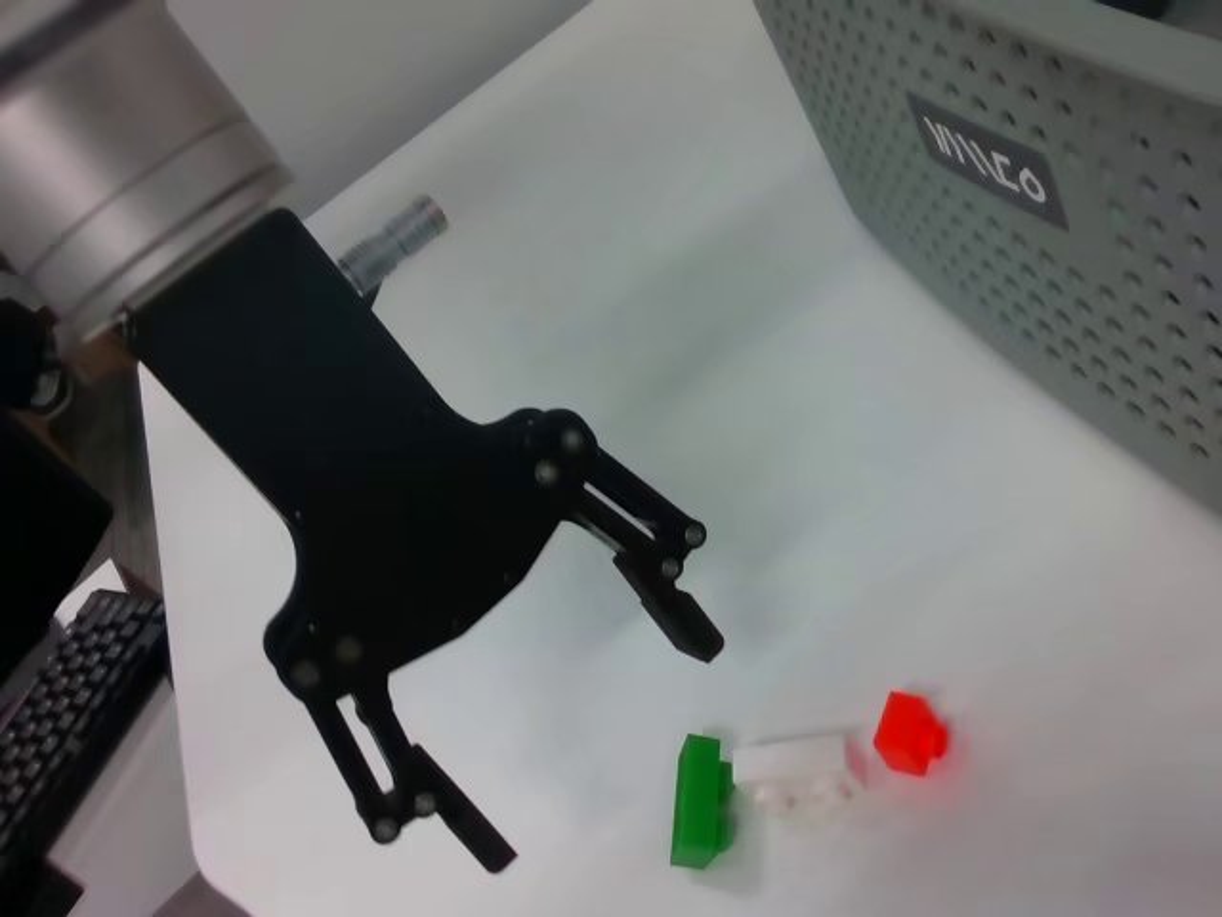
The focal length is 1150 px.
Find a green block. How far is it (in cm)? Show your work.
Position in the image: (701, 799)
Opposite edges: (698, 868), (707, 735)
Span in the image = √((707 - 698)² + (868 - 735)²) = 133 px
True span ≈ 3.4 cm
Depth = focal length × true span / span in the image = 1150 × 3.4 / 133 = 29.4 cm
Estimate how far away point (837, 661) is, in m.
0.328
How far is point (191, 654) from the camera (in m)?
0.480
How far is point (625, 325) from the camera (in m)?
0.471
